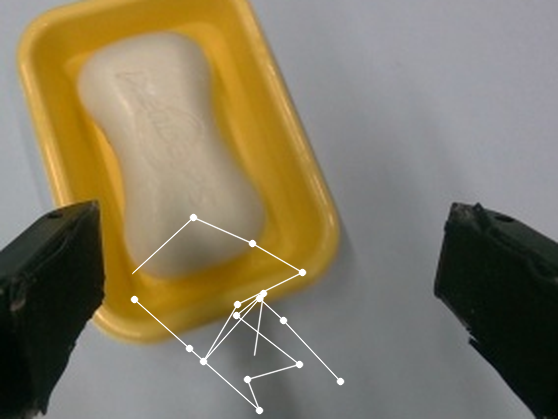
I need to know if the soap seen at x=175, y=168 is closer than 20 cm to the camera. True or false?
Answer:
true
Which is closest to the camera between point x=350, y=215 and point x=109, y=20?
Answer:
point x=109, y=20
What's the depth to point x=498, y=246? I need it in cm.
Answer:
7.9
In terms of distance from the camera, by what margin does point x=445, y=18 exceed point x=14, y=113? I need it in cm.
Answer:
4.9
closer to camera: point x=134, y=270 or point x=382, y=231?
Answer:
point x=134, y=270
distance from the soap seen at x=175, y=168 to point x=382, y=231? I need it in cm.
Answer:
10.0
